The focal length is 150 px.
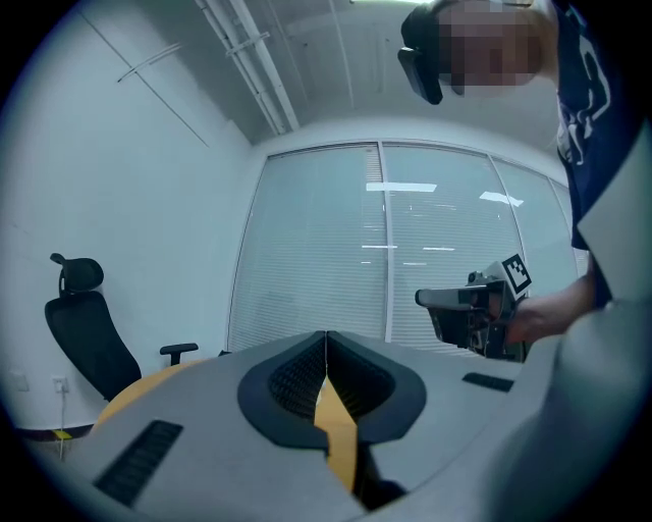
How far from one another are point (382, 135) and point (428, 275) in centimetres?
131.9

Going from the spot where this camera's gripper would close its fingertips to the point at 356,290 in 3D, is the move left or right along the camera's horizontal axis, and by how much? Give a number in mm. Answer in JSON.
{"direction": "right", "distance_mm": 184}

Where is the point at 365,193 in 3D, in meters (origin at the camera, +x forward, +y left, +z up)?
(1.064, -0.302, 0.474)

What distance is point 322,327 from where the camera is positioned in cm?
88.5

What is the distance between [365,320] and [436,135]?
1.800 meters

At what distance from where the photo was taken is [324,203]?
3.677 ft

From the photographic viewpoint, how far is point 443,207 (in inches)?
35.25

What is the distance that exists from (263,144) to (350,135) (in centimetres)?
104.1

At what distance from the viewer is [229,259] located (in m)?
1.165

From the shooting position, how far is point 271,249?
1124mm

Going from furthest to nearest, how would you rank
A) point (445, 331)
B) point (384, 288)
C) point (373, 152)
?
point (373, 152) → point (384, 288) → point (445, 331)

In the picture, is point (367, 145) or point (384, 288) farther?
point (367, 145)

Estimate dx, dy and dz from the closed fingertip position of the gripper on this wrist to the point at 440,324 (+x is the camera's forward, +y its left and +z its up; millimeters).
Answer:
(100, -187, -60)

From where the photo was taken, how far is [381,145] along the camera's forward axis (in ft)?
3.729

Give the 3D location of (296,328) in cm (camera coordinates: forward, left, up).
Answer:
(91.9, 17.3, -45.5)

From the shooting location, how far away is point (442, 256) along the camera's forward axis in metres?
0.827

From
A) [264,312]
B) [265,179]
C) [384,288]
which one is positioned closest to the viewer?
[384,288]

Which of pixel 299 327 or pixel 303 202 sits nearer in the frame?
pixel 299 327

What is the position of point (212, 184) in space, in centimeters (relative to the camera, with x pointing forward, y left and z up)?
(107.5, 95.9, 63.1)

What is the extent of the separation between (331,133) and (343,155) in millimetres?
389

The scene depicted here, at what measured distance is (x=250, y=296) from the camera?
41.97 inches

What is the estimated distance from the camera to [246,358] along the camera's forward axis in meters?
0.065

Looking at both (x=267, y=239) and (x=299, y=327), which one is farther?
(x=267, y=239)

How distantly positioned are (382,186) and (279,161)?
105.0cm

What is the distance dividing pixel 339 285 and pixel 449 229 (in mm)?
829

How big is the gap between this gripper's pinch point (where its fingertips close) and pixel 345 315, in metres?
0.830

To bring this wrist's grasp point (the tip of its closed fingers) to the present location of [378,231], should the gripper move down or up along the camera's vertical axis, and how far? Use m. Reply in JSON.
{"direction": "up", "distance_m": 0.221}
